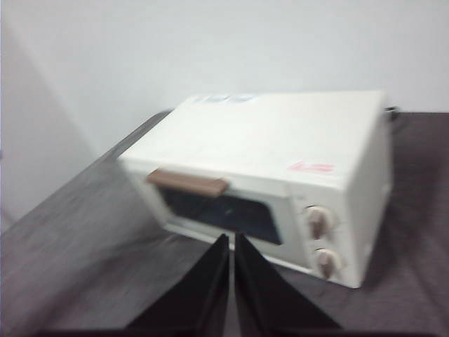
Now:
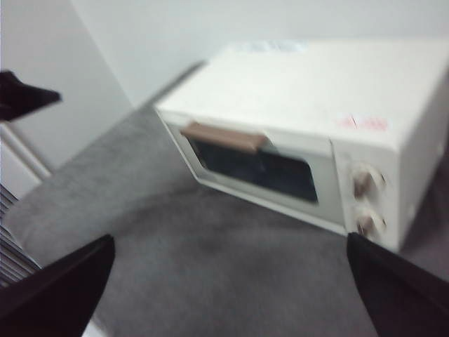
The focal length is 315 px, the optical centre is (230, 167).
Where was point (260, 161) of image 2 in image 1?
[225, 205]
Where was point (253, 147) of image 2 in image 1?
[217, 192]
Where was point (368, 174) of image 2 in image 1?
[322, 214]
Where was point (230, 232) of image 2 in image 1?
hidden
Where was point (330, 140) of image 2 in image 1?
[285, 183]
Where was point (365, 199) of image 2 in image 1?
[324, 238]
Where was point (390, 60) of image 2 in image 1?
[334, 110]
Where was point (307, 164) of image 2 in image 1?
[268, 206]
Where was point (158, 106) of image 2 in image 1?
[122, 155]
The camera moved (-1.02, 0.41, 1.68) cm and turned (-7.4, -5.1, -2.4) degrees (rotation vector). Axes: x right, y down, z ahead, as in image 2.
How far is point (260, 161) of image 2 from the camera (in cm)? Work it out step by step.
Match in image 1: (225, 205)
Lens distortion: small
Without the rotation = (225, 205) rotated by (7.4, 5.1, 2.4) degrees = (252, 165)
Shift in x = 252 − 260 = -8 px, too small to triangulate
Depth ≈ 43.8 cm
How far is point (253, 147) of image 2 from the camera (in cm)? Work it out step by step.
Match in image 1: (217, 192)
Lens distortion: small
Without the rotation = (217, 192) rotated by (7.4, 5.1, 2.4) degrees = (245, 151)
Shift in x = 245 − 253 = -8 px, too small to triangulate
Depth ≈ 36.7 cm
